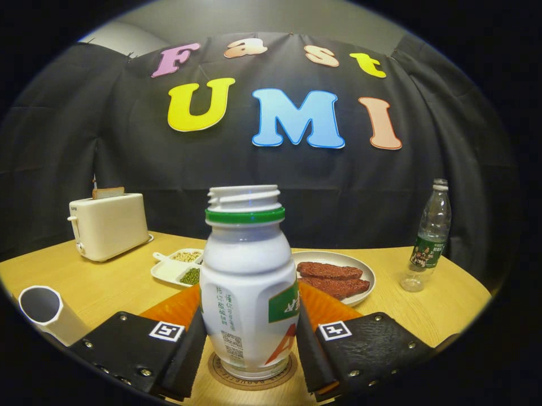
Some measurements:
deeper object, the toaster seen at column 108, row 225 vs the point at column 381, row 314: the toaster seen at column 108, row 225
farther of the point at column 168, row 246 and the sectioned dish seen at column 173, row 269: the point at column 168, row 246
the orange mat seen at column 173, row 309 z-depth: 0.083 m
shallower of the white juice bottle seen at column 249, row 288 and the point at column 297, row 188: the white juice bottle seen at column 249, row 288
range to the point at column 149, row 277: 0.260 m
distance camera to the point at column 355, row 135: 0.562 m
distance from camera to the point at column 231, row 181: 0.599 m
